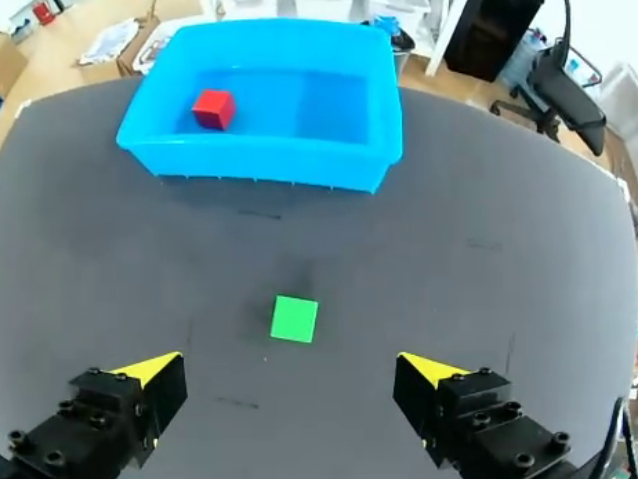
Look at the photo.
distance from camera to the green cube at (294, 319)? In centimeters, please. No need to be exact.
20
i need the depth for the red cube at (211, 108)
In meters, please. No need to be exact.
0.24
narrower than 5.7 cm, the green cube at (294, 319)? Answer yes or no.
Yes.
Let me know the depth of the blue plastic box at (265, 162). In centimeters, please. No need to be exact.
22
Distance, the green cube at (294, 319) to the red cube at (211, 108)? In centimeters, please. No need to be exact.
20
